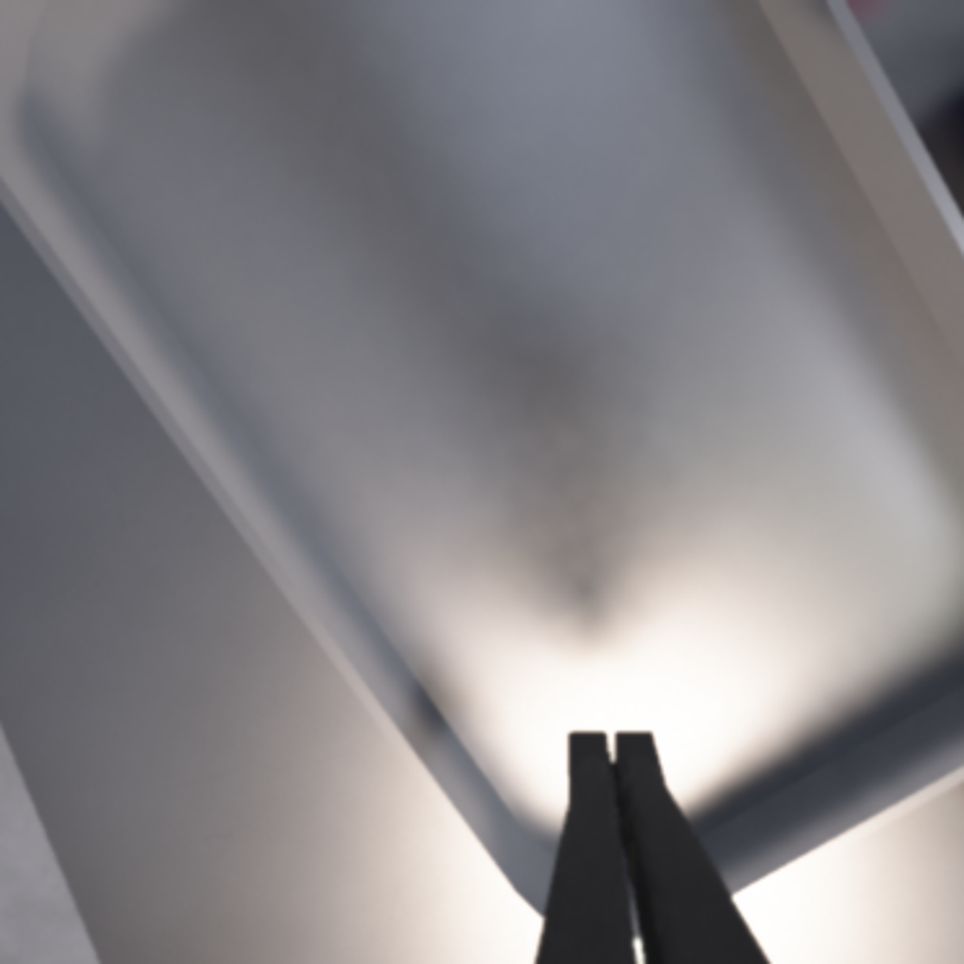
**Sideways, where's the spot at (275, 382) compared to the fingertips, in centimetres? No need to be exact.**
7 cm to the left

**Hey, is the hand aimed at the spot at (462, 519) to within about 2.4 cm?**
No

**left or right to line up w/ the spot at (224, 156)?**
Left

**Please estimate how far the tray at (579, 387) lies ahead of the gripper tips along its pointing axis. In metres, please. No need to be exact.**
Approx. 0.03 m

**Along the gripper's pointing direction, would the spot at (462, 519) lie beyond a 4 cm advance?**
No

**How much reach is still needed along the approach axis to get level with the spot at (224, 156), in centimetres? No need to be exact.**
Approx. 3 cm

